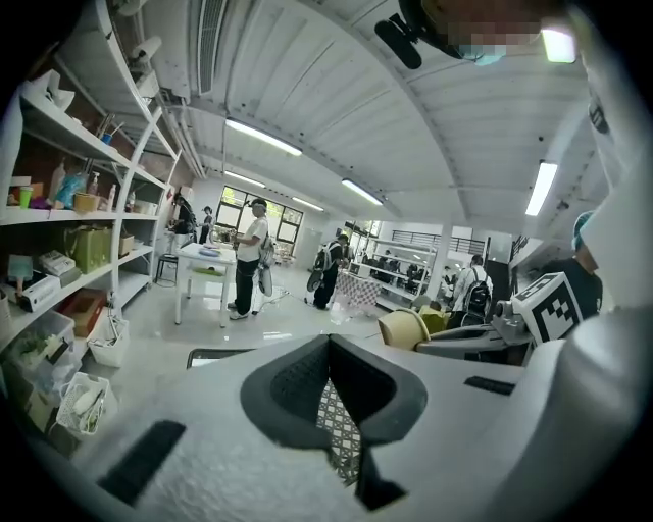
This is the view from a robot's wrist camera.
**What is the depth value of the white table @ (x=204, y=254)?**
1.32 m.

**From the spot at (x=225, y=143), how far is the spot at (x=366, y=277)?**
4.21 m.

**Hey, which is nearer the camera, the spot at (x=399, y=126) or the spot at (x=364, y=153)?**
The spot at (x=399, y=126).

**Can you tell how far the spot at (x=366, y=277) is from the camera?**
3.10 m.

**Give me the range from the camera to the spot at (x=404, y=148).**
1.82 m.

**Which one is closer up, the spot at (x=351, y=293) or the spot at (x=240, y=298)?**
The spot at (x=240, y=298).

